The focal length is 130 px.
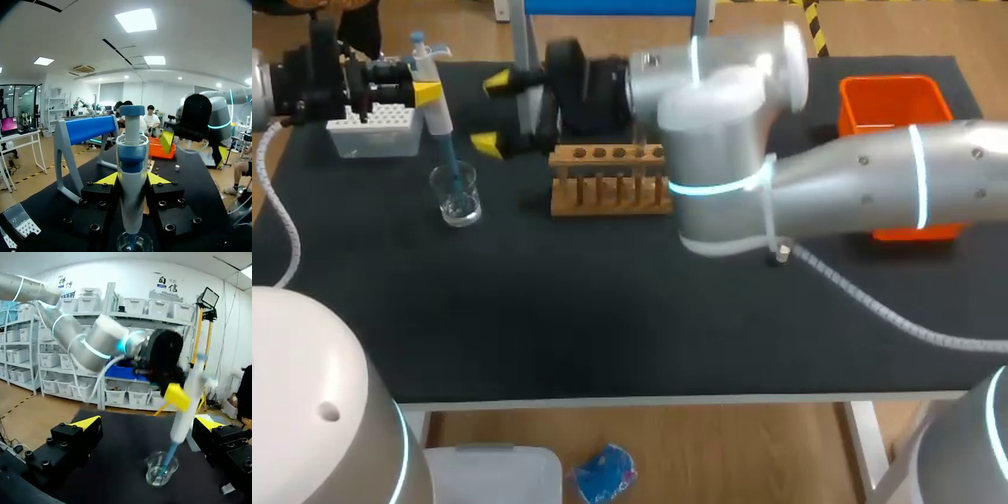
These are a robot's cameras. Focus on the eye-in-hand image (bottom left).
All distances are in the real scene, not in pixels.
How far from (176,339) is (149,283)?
84.65 inches

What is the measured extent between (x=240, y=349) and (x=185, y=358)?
141.4 cm

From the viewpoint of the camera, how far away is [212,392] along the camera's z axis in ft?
7.028

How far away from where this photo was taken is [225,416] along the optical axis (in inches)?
65.47

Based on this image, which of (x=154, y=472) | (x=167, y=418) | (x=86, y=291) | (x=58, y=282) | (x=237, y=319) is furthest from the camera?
(x=58, y=282)

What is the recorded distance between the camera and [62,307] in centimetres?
155.3

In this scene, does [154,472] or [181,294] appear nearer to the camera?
[154,472]

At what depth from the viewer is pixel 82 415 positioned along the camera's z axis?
1.646 feet

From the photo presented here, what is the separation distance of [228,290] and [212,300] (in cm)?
127.0

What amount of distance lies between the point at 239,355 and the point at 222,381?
0.702 m

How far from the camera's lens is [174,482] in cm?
23.0

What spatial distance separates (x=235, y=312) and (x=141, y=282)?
196.5cm

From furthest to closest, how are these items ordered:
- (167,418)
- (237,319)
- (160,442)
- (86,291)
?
(237,319) > (86,291) > (167,418) > (160,442)

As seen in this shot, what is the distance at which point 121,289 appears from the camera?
1.808 m

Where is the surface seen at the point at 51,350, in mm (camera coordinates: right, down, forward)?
(-1501, -510, 2190)

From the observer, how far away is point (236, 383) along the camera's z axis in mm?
1759

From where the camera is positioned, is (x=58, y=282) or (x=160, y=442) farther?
(x=58, y=282)

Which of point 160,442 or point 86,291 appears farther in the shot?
point 86,291

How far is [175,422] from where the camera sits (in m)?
0.187

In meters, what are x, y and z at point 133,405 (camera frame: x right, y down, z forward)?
(0.101, 0.412, 1.866)

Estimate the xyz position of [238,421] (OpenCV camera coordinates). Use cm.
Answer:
(184.2, 78.4, 144.5)

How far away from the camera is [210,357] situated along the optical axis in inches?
76.26

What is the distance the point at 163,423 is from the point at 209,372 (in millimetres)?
2088
